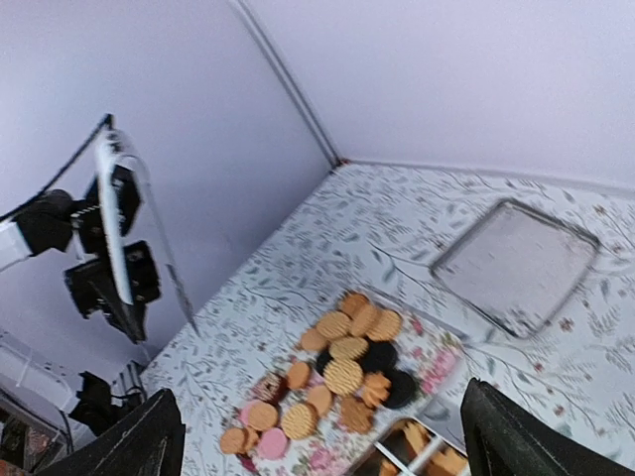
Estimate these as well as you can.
If the robot turned its wrist camera as little as possible so that the bare metal tray at pixel (519, 263) just slipped out of view, would it turn right or left?
A. right
B. left
B
Which direction, left or right, would you tug the floral tray at pixel (429, 349) to get it nearer the middle of the image?
A. right
B. left
B
